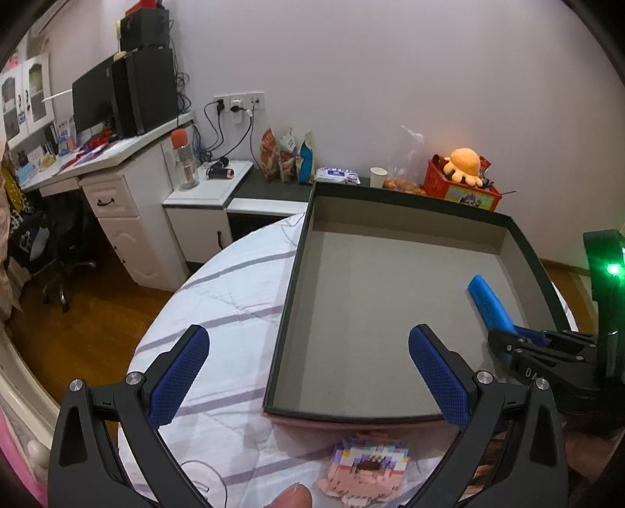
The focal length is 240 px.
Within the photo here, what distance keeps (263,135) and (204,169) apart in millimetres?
364

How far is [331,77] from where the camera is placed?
0.783 metres

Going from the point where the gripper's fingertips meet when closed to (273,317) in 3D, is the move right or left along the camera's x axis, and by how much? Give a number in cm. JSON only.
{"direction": "left", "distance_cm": 2.9}

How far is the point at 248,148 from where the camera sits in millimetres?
1059

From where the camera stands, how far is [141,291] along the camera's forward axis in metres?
1.071

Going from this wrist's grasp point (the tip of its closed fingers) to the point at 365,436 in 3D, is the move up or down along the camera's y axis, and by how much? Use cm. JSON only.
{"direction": "down", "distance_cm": 7.7}

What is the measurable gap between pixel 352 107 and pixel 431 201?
0.833 metres

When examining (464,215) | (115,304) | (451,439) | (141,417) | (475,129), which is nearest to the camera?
(141,417)

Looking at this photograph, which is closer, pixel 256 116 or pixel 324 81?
pixel 324 81

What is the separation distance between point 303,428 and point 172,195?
1.025m

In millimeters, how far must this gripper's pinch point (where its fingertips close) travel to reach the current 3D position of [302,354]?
66

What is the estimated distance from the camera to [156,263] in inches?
36.57

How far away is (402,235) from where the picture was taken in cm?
28.2

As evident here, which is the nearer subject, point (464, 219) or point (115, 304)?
point (464, 219)

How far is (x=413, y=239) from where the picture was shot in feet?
0.919

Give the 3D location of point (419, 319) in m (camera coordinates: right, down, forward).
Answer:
(0.105, 0.058, 0.203)

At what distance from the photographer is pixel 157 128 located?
0.737 metres

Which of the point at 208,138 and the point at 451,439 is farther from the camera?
the point at 208,138

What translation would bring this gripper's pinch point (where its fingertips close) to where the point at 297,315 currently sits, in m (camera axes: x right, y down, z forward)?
(-0.008, 0.015, 0.069)

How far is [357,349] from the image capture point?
0.184 meters

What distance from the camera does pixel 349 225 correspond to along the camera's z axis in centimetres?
28.6

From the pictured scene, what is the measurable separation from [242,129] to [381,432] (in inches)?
46.03

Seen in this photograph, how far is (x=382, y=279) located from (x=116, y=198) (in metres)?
0.928

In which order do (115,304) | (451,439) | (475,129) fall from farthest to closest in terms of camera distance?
(115,304)
(475,129)
(451,439)

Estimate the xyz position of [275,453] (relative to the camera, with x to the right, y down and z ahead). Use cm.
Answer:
(-2.2, 13.5, 12.4)

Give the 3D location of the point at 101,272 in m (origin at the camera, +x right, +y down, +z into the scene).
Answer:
(-1.342, 0.101, 1.142)

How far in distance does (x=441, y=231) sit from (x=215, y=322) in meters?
0.279
